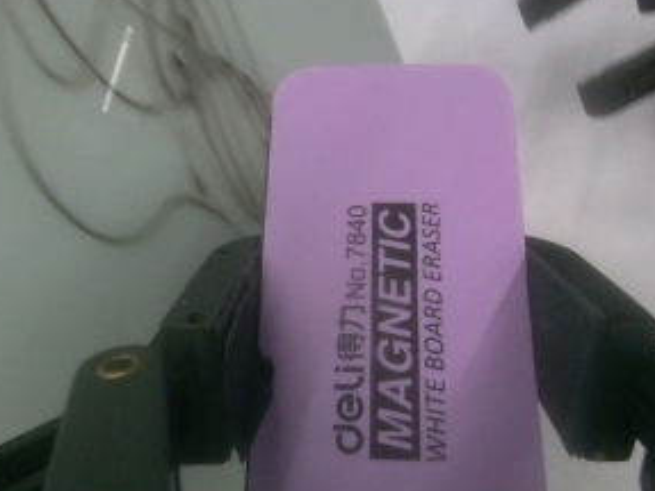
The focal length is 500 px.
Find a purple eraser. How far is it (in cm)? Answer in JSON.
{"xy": [398, 435], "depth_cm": 7.6}
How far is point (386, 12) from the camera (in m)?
0.416
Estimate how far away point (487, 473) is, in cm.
7.6
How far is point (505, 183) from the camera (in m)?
0.087
